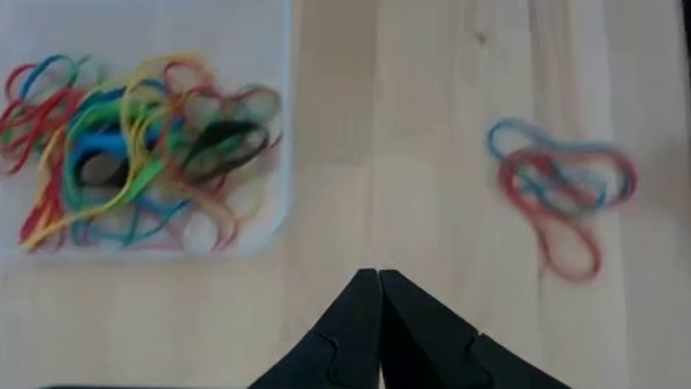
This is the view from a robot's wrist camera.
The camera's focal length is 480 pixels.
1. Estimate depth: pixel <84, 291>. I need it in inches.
10.3
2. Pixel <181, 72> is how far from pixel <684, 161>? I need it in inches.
11.8
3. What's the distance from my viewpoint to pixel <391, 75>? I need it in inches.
11.6
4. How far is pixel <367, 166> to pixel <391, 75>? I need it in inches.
2.3
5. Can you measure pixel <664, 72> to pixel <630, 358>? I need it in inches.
6.7
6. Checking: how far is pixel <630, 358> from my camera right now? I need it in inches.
10.2
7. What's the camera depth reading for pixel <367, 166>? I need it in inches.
11.1
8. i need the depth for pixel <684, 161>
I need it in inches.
11.3
